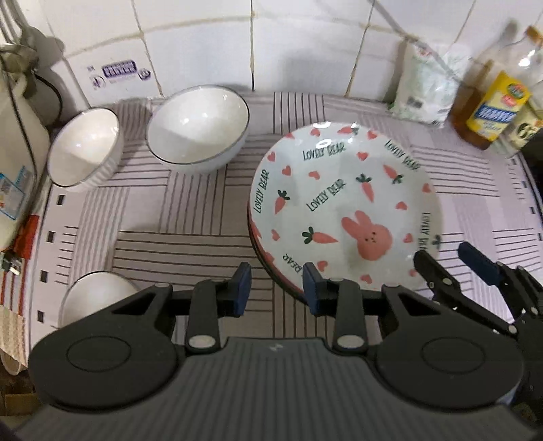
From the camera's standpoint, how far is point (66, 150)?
0.257 metres

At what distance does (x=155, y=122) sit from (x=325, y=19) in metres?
0.247

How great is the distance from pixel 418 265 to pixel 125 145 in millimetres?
383

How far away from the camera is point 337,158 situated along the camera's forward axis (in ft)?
0.911

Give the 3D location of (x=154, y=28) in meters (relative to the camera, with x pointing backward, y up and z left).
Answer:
(-0.243, 0.242, 0.158)

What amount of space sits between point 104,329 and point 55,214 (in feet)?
1.085

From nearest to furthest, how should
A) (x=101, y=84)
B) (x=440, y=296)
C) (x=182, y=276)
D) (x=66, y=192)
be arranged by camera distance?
(x=440, y=296), (x=182, y=276), (x=66, y=192), (x=101, y=84)

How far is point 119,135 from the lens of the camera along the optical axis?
10.02 inches

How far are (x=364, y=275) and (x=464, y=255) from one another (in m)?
0.103

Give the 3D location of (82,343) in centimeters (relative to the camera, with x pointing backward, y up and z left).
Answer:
(-4.9, -3.7, 5.4)

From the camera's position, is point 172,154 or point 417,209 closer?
point 417,209

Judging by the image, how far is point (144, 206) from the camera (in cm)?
27.5

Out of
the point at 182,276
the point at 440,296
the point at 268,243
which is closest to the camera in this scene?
the point at 440,296

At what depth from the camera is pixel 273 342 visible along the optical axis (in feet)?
0.202

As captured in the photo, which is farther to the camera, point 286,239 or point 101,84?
point 101,84

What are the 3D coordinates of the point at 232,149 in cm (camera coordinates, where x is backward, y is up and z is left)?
(-24.4, 6.2, 4.0)

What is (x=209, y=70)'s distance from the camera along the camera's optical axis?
32.1 cm

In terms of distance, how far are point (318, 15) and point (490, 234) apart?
1.262ft

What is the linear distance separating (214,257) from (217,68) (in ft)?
0.862

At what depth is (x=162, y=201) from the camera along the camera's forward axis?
0.278m

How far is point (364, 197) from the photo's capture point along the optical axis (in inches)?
10.27

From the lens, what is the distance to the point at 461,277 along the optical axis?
24.6 cm

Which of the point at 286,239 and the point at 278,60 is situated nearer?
the point at 286,239
